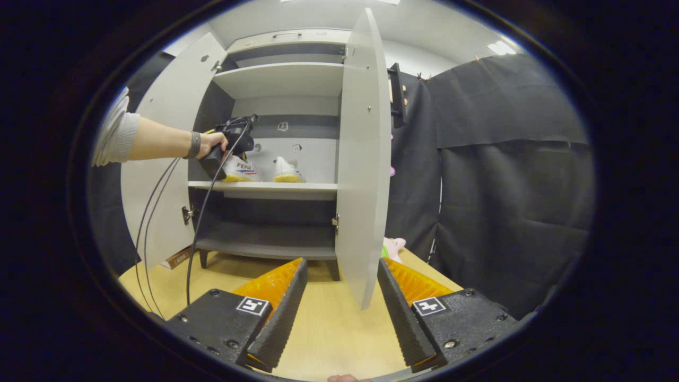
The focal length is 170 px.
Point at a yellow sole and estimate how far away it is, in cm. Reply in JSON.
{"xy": [288, 178], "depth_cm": 42.1}
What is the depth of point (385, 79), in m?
0.17
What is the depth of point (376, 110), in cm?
18.3
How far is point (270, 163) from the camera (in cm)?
65.3
